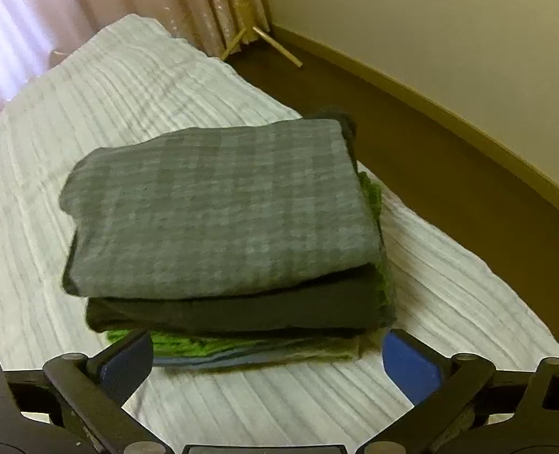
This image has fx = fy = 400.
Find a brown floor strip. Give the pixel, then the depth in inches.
484,186, 48 inches
